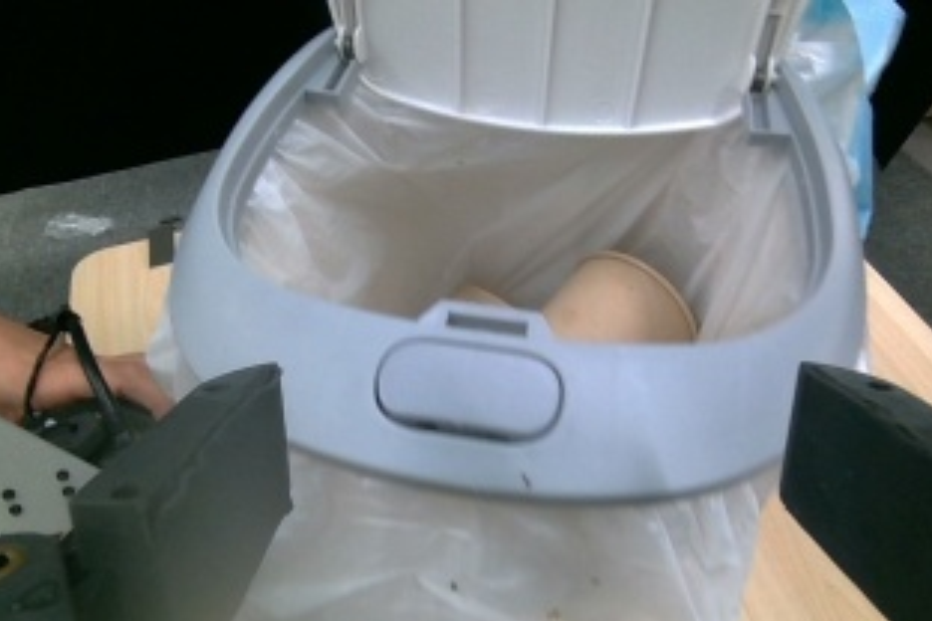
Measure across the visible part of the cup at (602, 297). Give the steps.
Actual size ≈ 5.7 cm
Endpoints: (554, 297), (679, 297)
Size in the image = 679 - 554 = 125 px
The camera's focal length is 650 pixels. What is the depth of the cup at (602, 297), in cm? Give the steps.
Depth = focal length · actual size / size in the image = 650 · 5.7 / 125 = 29.6 cm
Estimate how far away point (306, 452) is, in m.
0.142
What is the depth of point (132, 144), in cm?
138.2
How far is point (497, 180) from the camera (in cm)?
29.1
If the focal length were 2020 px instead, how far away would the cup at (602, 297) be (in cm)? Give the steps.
Depth = focal length · actual size / size in the image = 2020 · 5.7 / 125 = 92.1 cm
